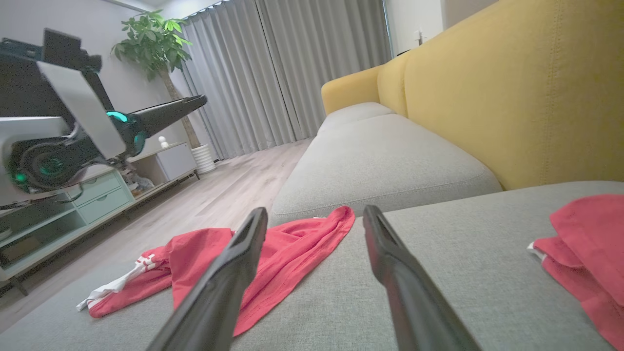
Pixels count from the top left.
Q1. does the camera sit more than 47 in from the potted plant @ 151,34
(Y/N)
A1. Y

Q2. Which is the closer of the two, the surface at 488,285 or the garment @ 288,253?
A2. The surface at 488,285

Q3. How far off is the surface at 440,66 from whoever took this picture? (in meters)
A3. 0.782 m

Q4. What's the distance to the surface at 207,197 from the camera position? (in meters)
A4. 2.183 m

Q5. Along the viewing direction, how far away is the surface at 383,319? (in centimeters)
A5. 20.7 cm

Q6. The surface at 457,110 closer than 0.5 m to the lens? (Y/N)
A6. N

